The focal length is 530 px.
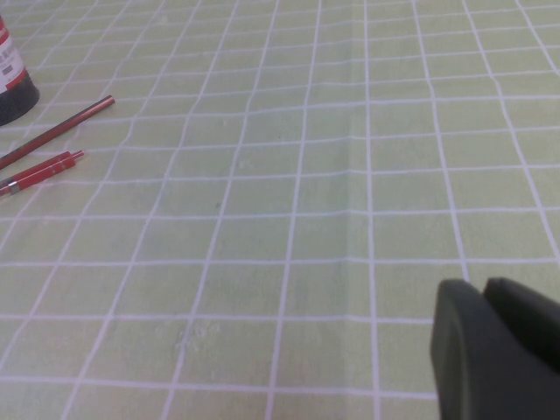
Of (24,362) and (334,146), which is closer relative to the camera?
(24,362)

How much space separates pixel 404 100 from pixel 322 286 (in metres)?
0.187

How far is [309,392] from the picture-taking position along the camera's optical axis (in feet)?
0.779

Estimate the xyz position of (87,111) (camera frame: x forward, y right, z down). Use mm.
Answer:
(451, -157, -89)

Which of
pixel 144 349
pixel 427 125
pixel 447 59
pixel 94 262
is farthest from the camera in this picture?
pixel 447 59

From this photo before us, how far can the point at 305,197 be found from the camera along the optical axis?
0.337 m

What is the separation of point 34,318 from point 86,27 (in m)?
0.421

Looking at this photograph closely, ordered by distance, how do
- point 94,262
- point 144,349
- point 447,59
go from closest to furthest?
point 144,349, point 94,262, point 447,59

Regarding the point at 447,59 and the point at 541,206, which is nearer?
the point at 541,206

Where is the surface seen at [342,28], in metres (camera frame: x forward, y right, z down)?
(0.506, 0.066, -0.179)

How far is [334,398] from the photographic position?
23.3 centimetres

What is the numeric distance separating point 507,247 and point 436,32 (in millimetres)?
263

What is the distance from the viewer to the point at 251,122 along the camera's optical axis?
1.352 ft

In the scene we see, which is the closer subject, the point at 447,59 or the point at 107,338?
the point at 107,338

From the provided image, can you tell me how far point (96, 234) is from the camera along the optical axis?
0.344 metres

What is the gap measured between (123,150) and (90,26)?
0.275m

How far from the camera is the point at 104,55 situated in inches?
21.45

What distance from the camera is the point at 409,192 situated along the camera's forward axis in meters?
0.325

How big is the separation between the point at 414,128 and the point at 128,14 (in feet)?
1.329

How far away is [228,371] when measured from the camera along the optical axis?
0.252 meters

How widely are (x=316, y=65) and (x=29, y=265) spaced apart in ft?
0.926

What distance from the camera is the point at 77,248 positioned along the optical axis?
1.106 feet

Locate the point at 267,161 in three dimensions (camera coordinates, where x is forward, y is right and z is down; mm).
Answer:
(372, -4, -39)
